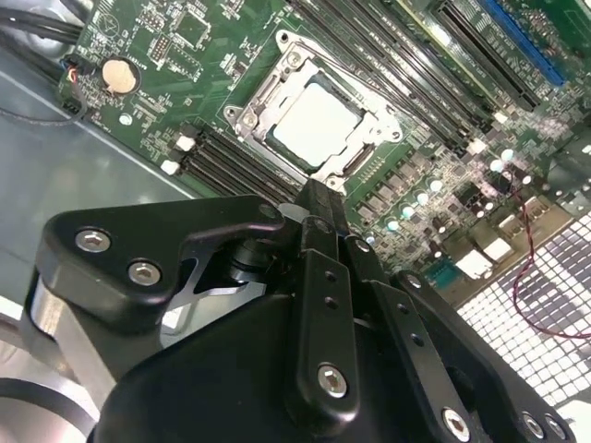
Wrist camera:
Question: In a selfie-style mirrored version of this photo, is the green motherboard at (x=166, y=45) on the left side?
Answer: no

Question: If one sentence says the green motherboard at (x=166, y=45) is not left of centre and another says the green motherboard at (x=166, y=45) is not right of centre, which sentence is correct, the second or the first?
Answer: the second

